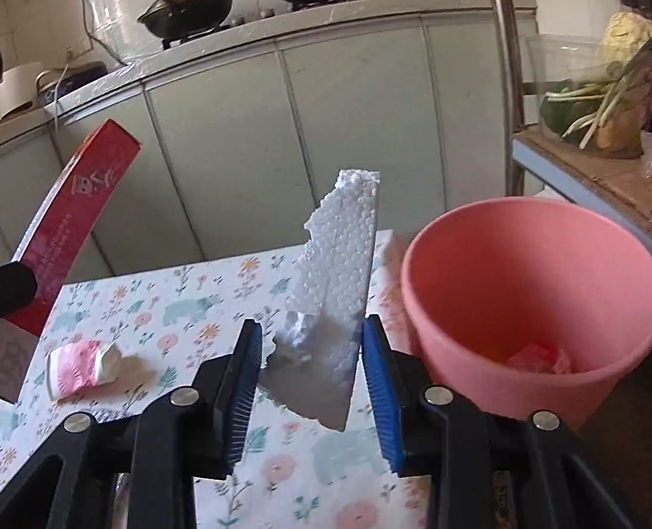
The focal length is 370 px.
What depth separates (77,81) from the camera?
3.003ft

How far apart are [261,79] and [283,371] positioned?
92.8cm

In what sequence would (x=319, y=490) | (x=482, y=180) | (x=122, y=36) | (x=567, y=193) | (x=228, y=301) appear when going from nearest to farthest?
(x=319, y=490) → (x=228, y=301) → (x=567, y=193) → (x=482, y=180) → (x=122, y=36)

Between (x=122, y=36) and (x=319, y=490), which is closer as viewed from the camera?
(x=319, y=490)

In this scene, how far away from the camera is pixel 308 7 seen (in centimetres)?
97.3

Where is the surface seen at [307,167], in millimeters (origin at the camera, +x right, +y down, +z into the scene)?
(-51, -276, 1019)

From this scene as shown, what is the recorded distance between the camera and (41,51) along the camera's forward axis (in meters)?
1.147

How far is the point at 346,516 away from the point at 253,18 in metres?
1.572

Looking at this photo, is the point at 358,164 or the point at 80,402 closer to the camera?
the point at 80,402

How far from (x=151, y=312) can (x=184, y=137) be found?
0.738 m

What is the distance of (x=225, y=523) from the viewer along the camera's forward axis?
0.574 feet

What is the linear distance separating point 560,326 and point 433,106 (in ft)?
2.550

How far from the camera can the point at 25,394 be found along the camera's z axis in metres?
0.277

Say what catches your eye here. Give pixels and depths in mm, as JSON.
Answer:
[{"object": "pink bucket", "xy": [536, 311], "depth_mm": 366}, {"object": "floral tablecloth", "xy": [203, 311], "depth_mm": 358}, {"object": "crumpled pink cup", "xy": [81, 368], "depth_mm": 271}]

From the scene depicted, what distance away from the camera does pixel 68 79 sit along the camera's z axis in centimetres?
88.1

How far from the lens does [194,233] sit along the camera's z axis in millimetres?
1116

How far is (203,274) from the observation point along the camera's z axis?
39.8cm

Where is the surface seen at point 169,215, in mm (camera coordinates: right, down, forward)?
(-491, -149, 1075)
